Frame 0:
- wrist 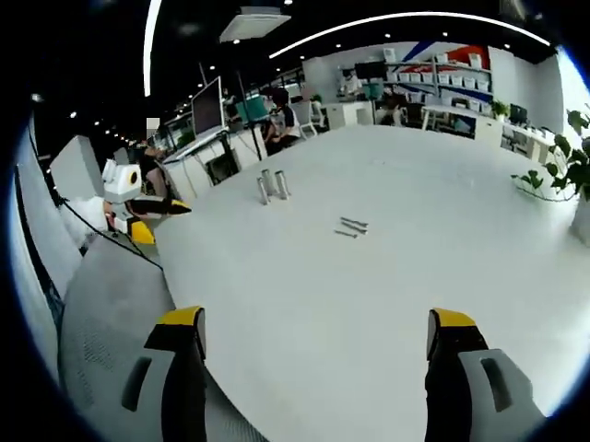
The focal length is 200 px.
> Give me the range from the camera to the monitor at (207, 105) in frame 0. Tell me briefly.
Depth: 27.5 in.
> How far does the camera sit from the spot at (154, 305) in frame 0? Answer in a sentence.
It's 9.3 in away.
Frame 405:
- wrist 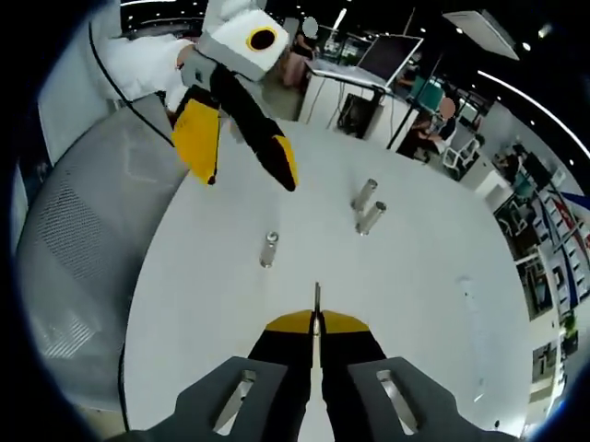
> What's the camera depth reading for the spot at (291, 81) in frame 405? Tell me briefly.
110.4 in from the camera.
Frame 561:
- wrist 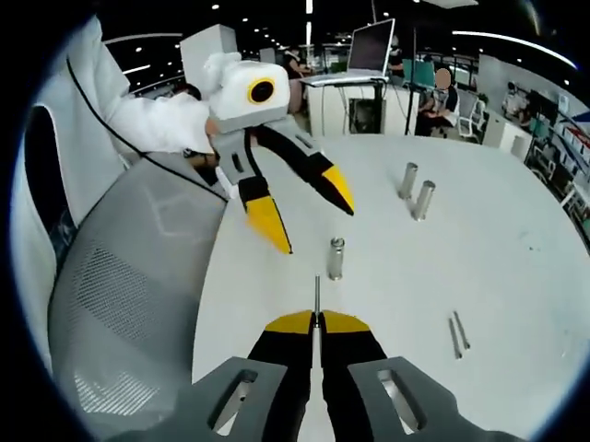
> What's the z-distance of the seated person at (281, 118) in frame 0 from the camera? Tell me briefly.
About 89.3 in from the camera.
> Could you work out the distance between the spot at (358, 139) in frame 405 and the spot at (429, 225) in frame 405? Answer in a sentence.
I'd say 13.0 in.
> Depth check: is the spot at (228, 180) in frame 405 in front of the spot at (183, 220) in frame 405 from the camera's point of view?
no
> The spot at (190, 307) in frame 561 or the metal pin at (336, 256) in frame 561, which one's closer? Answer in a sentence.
It's the metal pin at (336, 256) in frame 561.
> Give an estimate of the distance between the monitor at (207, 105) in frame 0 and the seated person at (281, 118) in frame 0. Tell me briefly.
Around 70.2 in, point to point.
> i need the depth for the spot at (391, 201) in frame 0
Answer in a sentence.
The depth is 13.9 in.
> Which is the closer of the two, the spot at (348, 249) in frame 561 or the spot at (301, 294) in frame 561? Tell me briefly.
Going with the spot at (301, 294) in frame 561.
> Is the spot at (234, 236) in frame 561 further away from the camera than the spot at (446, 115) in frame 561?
no
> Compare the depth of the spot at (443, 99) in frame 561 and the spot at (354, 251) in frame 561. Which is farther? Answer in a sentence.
My answer is the spot at (443, 99) in frame 561.
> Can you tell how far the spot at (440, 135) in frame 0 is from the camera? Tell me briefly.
Somewhere near 27.8 in.
